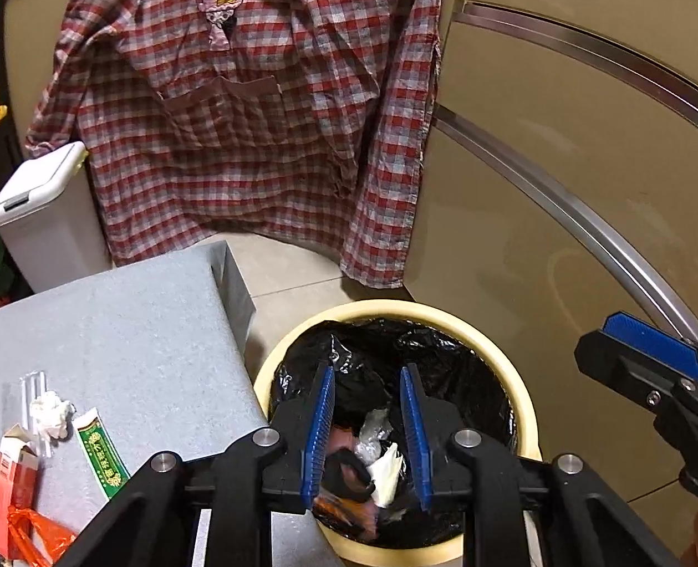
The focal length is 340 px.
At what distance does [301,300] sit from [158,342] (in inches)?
18.79

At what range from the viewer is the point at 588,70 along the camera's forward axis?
0.223 m

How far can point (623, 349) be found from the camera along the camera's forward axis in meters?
0.093

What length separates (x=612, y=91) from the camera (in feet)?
0.683

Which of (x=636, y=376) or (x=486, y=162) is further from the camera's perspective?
(x=486, y=162)

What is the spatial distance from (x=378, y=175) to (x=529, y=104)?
11.59 inches

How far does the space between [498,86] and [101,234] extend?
85.2cm

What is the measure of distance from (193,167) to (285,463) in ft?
2.686

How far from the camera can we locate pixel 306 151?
676 mm

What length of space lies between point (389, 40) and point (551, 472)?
56.4 centimetres

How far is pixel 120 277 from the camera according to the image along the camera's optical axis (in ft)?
1.067

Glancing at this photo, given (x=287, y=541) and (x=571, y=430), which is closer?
(x=287, y=541)

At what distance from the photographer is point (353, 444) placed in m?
0.277

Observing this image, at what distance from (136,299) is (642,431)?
0.559 meters

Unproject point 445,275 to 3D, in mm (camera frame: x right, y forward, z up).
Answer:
(155, 534, 13)

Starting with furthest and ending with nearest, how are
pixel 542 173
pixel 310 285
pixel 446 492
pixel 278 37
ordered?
1. pixel 310 285
2. pixel 278 37
3. pixel 542 173
4. pixel 446 492

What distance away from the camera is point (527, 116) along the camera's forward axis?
314 millimetres

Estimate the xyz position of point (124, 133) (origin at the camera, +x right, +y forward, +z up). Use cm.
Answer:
(-51.3, 59.4, 33.6)

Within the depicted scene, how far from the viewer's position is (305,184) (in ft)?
2.471

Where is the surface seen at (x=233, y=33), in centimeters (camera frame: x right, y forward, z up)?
(-22.7, 48.9, 47.0)

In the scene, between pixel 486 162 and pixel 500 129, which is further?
pixel 486 162

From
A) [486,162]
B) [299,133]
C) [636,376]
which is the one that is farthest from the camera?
[299,133]

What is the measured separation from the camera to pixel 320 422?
0.087m
